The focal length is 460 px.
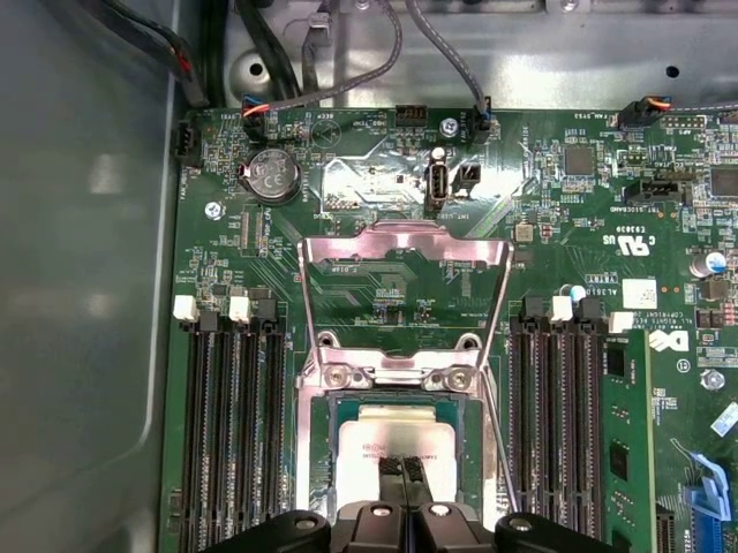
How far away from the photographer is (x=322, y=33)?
8.08 inches

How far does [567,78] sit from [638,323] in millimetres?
110

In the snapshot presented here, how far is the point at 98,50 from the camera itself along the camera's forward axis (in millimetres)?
138

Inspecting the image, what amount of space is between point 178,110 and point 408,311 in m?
0.12

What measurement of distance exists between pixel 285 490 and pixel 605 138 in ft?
0.62

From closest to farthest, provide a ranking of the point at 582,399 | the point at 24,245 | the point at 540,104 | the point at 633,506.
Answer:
1. the point at 24,245
2. the point at 633,506
3. the point at 582,399
4. the point at 540,104

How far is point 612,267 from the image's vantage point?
0.583ft

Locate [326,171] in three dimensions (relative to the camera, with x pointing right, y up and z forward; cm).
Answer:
(-1.7, 4.5, 18.5)

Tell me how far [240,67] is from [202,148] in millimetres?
47

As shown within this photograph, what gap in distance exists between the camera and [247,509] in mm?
171

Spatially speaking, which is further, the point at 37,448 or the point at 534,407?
the point at 534,407

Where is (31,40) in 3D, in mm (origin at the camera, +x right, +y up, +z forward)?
(-84, 60, 112)

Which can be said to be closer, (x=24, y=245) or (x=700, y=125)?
(x=24, y=245)

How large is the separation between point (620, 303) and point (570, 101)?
0.298 ft

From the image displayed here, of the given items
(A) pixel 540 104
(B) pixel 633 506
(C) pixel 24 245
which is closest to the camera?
(C) pixel 24 245

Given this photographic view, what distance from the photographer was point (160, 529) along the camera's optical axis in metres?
0.17

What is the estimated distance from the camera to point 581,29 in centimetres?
20.2

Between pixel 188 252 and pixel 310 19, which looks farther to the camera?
pixel 310 19

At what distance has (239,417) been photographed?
17.4 centimetres

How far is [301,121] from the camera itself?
0.19m

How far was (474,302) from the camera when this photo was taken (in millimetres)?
178

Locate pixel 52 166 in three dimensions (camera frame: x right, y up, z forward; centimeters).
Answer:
(-8.4, 3.1, 12.0)

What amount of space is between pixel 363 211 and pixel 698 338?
0.14 meters
